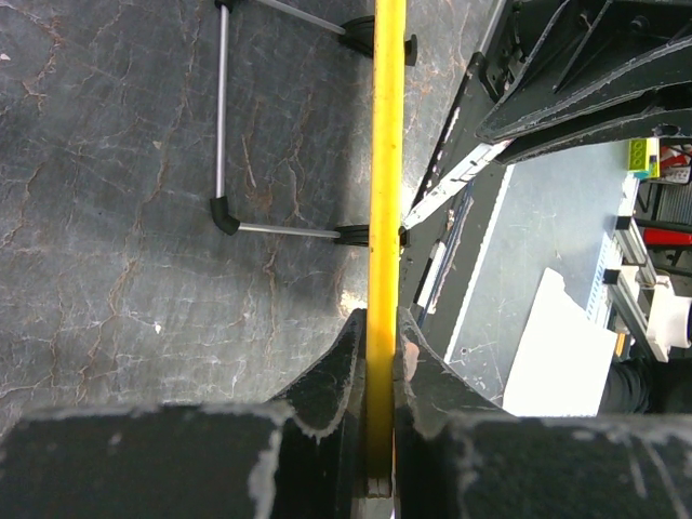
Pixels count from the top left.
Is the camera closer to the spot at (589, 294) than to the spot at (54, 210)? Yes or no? No.
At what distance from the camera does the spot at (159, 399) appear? 28.6 cm.
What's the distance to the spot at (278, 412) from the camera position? 3.7 cm.
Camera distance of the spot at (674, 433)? 3.3 cm.
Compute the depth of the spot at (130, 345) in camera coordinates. 27.3 cm.
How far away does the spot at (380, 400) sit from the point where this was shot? 9.8 cm.
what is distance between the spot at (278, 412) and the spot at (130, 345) 26.5 cm.
